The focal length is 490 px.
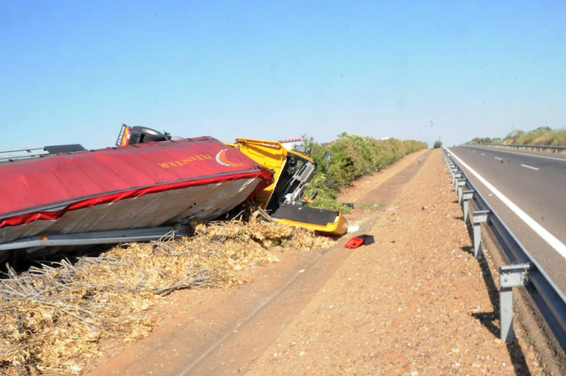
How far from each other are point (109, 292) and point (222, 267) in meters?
2.26

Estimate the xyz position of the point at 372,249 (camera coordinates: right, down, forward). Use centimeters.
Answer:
(176, 120, 969)

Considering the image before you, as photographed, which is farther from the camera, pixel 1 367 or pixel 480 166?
pixel 480 166

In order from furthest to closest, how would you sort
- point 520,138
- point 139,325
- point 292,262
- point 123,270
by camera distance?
point 520,138, point 292,262, point 123,270, point 139,325

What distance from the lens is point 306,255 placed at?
1061cm

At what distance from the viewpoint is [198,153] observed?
9.56 meters

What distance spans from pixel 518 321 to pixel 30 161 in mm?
7221

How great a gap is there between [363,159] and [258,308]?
64.8ft

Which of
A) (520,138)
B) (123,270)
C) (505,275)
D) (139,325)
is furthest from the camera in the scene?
(520,138)

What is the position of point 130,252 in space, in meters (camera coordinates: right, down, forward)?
(-2.49, 1.05, 8.03)

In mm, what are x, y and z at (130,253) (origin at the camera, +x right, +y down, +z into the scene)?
(-2477, 1070, 8011)

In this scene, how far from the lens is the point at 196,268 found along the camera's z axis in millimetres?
8350

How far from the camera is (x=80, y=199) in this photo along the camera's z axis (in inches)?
276

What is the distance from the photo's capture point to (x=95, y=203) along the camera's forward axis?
717 cm

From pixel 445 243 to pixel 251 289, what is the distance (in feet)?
10.7

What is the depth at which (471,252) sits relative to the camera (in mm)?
7069

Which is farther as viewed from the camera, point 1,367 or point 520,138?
point 520,138

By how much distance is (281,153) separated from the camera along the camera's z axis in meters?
11.9

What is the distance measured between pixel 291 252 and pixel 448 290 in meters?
5.31

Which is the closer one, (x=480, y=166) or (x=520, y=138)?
(x=480, y=166)

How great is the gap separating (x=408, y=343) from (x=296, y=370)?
1.12 m

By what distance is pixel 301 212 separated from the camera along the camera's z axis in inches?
470

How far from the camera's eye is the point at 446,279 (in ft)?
20.3
